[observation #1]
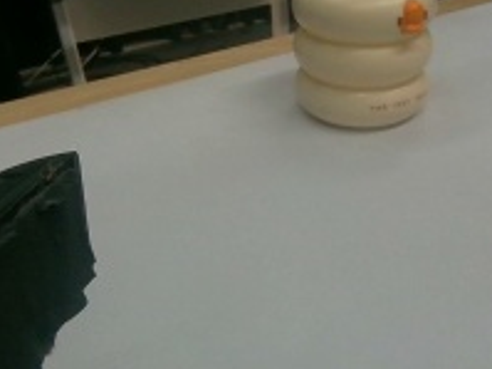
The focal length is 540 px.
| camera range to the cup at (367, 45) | 349 mm |
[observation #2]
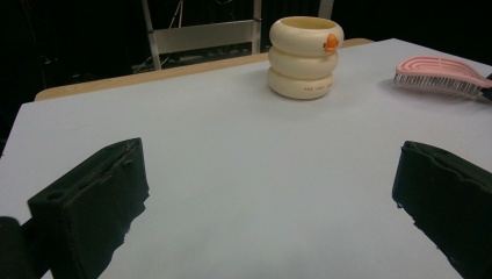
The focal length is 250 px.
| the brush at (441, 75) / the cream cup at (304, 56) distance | 217 mm |
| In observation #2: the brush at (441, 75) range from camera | 373 mm |
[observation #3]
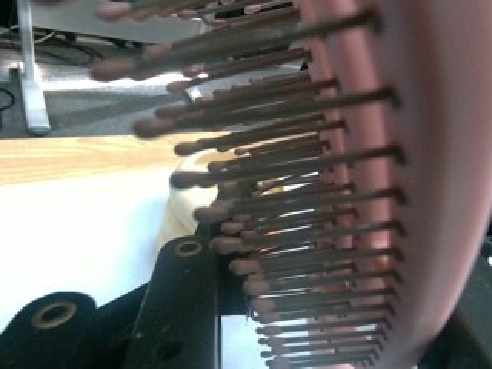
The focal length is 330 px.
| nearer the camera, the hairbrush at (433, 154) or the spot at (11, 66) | The hairbrush at (433, 154) |
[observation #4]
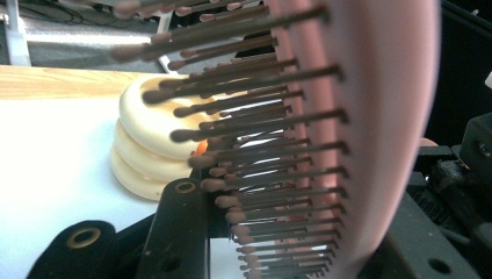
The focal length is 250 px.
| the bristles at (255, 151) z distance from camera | 63 mm |
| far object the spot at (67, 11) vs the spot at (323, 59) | The spot at (67, 11) |
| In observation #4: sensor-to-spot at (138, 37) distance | 1794 mm |
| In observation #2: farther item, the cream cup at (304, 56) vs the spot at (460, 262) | The cream cup at (304, 56) |
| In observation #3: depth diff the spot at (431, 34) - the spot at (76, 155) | -367 mm |
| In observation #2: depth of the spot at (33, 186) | 233 mm |
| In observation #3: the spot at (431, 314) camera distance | 59 mm |
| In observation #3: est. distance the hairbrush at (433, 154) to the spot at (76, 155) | 424 mm |
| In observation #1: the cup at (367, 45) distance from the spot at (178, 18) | 1595 mm |
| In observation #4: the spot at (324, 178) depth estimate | 59 mm |
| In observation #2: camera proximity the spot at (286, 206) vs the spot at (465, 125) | The spot at (286, 206) |
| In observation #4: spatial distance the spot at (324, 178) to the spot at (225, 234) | 39 mm |
